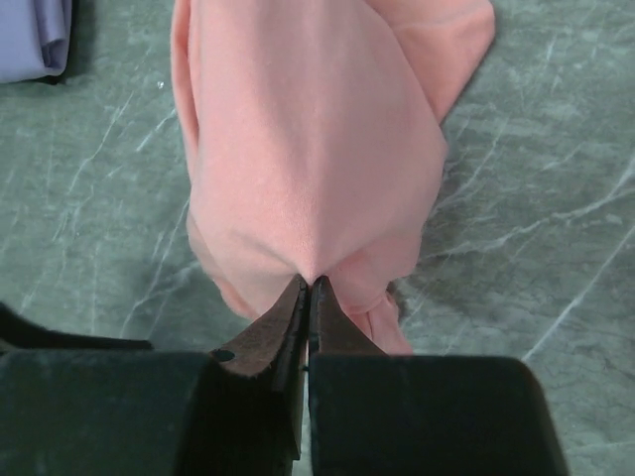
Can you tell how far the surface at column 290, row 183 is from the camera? 15.5 centimeters.
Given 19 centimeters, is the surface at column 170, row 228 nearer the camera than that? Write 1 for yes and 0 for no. 0
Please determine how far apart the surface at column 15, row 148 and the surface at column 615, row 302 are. 58.4 centimeters.
